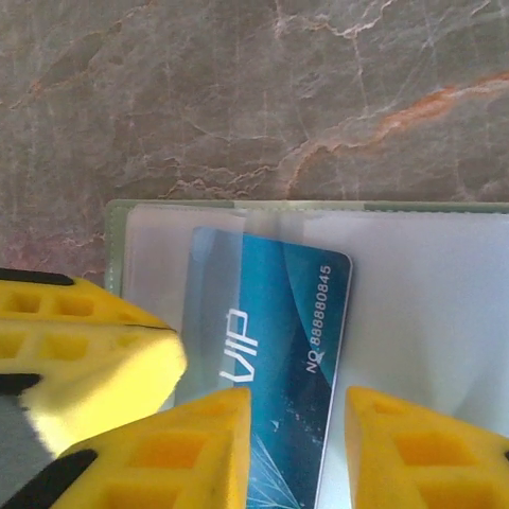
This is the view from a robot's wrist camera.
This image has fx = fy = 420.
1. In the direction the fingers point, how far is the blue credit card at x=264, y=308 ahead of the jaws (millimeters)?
31 mm
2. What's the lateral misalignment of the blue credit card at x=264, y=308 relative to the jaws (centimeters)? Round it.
left: 1 cm
